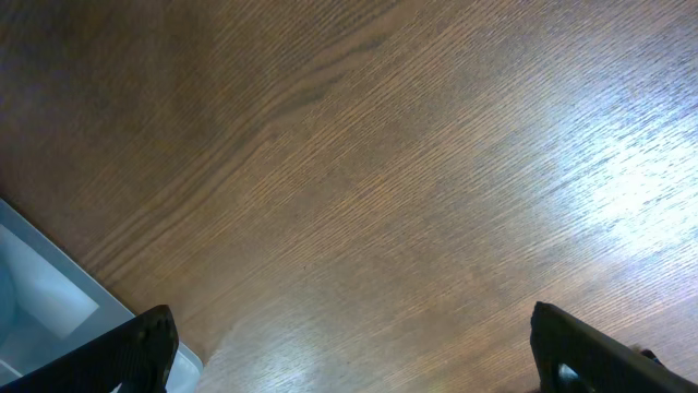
the surface at (615, 224) depth (cm) = 25.0
3D distance between the surface at (585, 233) and the surface at (236, 180) (cm) = 26.0
depth offset the surface at (286, 349) relative to the surface at (236, 180) (cm) = 5.6
measured distance the surface at (286, 349) to the surface at (615, 224) (cm) = 28.6
farther of the surface at (585, 233) and the surface at (31, 249) = surface at (31, 249)
lens-to-surface at (400, 146) distance (cm) = 24.7
